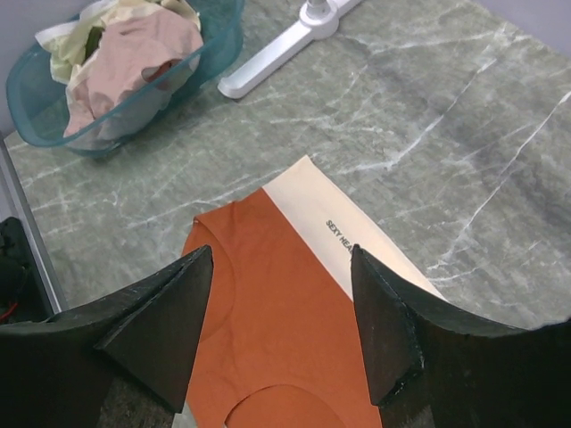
(1) Say whether the surface at (x=99, y=105) is located less than 50 in from the camera that shot this. (Y/N)
Solution: Y.
(2) depth from camera for the surface at (x=274, y=119)
Use inches. A rough figure will do.
Solution: 19 in.
(3) I want to know how far the surface at (x=528, y=108) is from the surface at (x=274, y=119). Use inches. A rough figure will do.
Solution: 13 in.
(4) how far away is the surface at (x=99, y=105) from the surface at (x=114, y=177)
Use inches. A rough figure will do.
Solution: 4 in.
(5) Tell me the distance from the camera to the surface at (x=70, y=251). Use inches. A rough figure will do.
Solution: 19 in.
(6) Please compare the surface at (x=298, y=135) and the surface at (x=277, y=415) and say which is nearer to the camera.
Solution: The surface at (x=277, y=415).
